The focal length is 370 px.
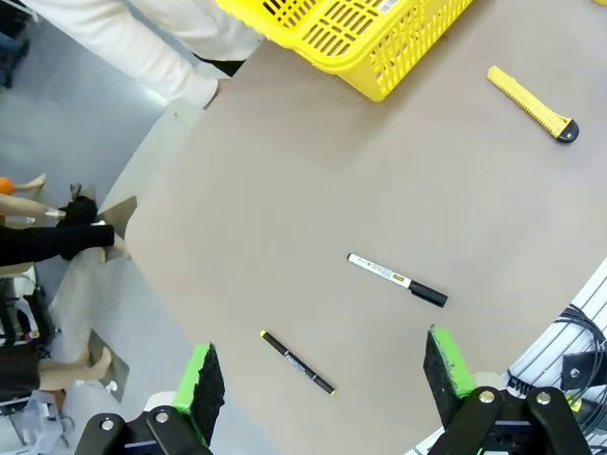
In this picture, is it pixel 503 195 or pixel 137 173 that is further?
pixel 137 173

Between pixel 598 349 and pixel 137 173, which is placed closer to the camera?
pixel 598 349

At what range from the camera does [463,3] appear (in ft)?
1.312

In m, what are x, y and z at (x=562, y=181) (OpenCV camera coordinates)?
(0.322, -0.060, 0.387)

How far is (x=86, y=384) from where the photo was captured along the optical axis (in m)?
1.993

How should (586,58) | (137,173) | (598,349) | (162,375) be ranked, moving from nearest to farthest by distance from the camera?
1. (586,58)
2. (598,349)
3. (162,375)
4. (137,173)

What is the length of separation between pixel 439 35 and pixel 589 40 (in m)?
0.233

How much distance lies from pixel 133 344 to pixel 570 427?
2096 mm

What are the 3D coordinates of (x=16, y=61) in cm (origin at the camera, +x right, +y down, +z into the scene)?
(-316.9, -185.3, 295.1)

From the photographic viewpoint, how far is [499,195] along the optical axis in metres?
0.419

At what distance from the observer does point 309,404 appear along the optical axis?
0.492 meters

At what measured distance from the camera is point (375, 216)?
0.479 m

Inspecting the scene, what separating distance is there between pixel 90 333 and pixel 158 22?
2.039 m

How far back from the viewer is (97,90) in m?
2.152

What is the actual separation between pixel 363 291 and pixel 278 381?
186 mm

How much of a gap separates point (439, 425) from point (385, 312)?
17.3cm

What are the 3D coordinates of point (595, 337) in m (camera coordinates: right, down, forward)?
(0.458, 0.169, 0.443)

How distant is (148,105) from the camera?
1921 mm

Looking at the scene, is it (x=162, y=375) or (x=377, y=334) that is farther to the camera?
(x=162, y=375)

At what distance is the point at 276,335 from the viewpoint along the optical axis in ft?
1.705

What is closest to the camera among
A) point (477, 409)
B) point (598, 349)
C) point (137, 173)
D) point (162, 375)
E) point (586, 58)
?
point (477, 409)

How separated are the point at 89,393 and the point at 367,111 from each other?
2421 millimetres

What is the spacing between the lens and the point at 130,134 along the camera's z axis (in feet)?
6.426
